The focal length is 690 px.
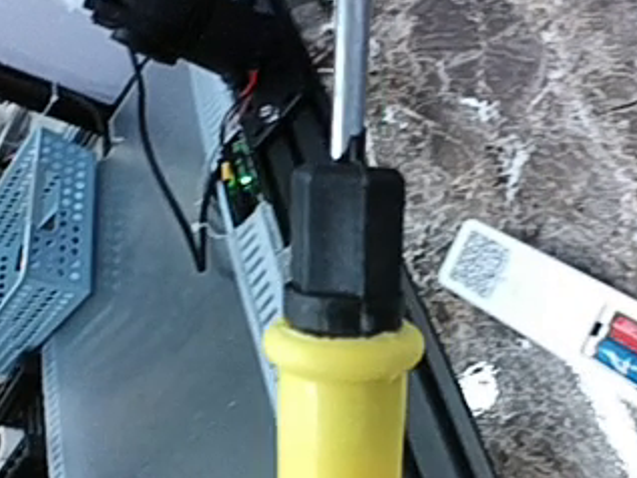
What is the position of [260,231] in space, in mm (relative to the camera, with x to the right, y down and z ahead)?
(-41, -5, 481)

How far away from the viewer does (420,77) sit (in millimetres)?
407

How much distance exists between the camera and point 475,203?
348 millimetres

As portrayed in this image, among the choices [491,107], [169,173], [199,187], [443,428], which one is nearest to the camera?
[443,428]

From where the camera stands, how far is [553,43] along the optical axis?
0.34 meters

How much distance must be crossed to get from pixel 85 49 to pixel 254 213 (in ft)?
1.25

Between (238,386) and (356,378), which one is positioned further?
(238,386)

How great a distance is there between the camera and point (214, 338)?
1.617ft

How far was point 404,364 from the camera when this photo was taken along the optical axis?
0.08 m

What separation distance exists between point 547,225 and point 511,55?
104 mm

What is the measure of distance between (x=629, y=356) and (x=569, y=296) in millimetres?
37

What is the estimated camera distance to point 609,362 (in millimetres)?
250

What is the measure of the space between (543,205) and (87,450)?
19.25 inches

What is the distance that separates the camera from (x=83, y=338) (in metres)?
0.68

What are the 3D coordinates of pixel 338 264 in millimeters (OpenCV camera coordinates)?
(2, 3, 75)

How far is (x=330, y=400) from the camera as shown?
2.91 inches

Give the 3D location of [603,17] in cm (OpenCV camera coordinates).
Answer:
(14.3, -11.3, 31.5)

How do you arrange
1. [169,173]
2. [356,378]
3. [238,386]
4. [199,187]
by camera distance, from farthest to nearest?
1. [169,173]
2. [199,187]
3. [238,386]
4. [356,378]

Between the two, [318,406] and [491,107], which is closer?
[318,406]

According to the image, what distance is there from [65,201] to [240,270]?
32.1 centimetres

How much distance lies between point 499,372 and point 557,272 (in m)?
0.06

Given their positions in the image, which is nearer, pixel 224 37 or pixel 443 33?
pixel 443 33

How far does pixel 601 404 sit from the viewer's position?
265 mm
